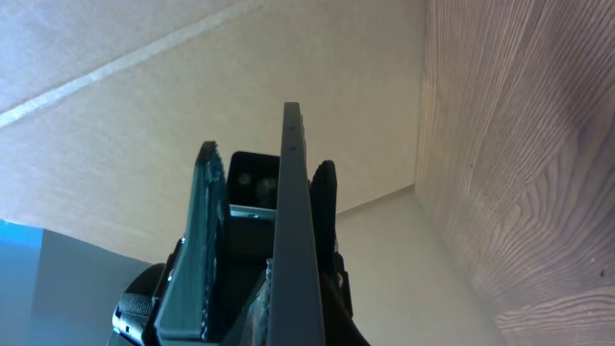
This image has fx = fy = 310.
What depth does the camera see the surface at (54, 218) at? No need to be exact.
Answer: 593 millimeters, roughly.
Need the farther of the surface at (427, 212) and the surface at (175, 327) from the camera.
Answer: The surface at (427, 212).
distance from the surface at (427, 212) to the surface at (402, 154)? No need to be exact.
Answer: Just about 257 millimeters.
